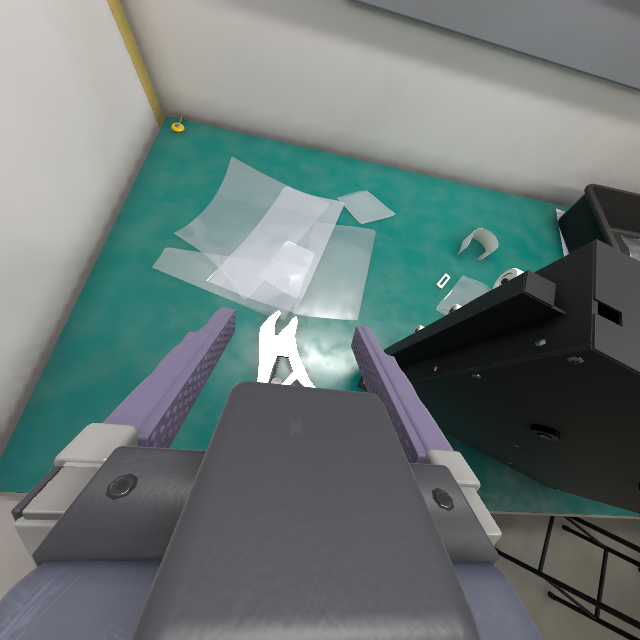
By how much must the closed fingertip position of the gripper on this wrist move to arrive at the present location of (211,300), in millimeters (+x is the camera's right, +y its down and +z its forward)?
(-140, -34, 183)

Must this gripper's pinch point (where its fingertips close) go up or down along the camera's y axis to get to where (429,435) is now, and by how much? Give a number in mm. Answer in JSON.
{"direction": "down", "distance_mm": 35}

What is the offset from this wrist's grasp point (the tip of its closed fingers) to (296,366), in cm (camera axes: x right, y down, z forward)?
(-1.5, 5.6, 15.8)

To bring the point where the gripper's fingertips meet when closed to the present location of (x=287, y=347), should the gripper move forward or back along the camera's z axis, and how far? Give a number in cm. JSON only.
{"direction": "forward", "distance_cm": 16.5}

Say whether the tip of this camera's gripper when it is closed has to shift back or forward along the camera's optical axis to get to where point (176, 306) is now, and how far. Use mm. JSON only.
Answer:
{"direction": "forward", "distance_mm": 172}

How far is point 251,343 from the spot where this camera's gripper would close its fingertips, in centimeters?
19.1

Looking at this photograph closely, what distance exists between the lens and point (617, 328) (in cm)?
10.7

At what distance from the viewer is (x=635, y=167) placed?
0.49 m

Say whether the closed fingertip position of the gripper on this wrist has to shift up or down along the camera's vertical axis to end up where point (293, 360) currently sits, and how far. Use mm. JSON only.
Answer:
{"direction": "down", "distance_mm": 49}

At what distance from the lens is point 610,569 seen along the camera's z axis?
1.02 meters

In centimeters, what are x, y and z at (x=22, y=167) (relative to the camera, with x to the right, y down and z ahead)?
(-30.5, -15.7, 25.0)

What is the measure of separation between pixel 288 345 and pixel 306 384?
2.27 inches

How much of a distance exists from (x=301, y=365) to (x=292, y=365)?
1.2 centimetres

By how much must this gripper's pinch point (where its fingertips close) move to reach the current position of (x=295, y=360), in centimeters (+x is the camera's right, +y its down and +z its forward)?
(-1.7, 4.9, 16.1)

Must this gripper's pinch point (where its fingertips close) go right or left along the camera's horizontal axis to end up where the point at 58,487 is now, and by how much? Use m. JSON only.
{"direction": "left", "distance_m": 0.039}

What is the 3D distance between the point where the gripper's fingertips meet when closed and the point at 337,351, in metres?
0.20

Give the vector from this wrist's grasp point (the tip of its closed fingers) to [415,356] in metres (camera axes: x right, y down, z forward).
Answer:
(0.109, 0.029, 0.068)

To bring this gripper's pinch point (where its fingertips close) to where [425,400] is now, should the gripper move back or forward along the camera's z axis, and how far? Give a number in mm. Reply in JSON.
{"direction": "forward", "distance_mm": 94}

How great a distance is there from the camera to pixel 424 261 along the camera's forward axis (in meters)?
0.44
